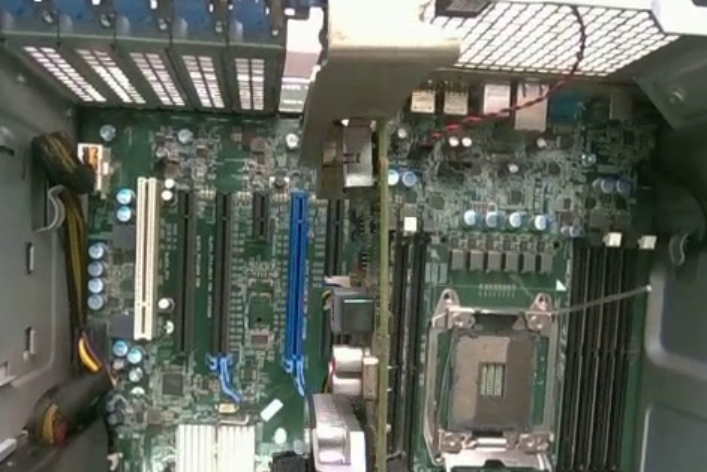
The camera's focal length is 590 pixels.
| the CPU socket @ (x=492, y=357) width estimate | 7.8 cm |
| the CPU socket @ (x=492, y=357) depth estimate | 33.9 cm |
